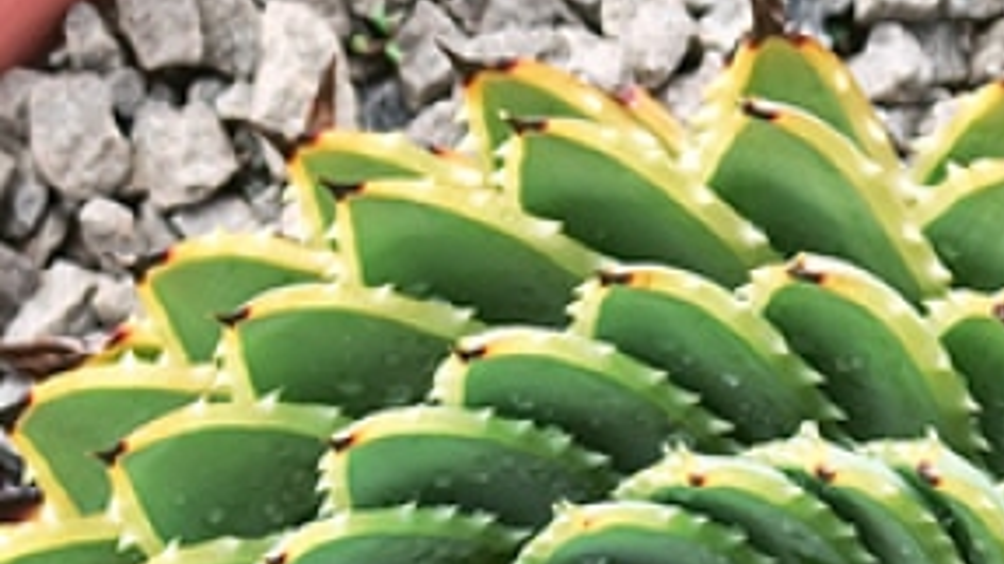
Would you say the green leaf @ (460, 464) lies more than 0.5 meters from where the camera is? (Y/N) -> Y
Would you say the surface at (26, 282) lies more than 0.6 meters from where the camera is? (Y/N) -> Y
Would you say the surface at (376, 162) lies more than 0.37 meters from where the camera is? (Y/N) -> Y
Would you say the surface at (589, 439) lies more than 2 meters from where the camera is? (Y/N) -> N
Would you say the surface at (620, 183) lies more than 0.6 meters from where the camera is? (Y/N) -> Y
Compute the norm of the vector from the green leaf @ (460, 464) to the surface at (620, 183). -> The distance is about 0.06 meters.
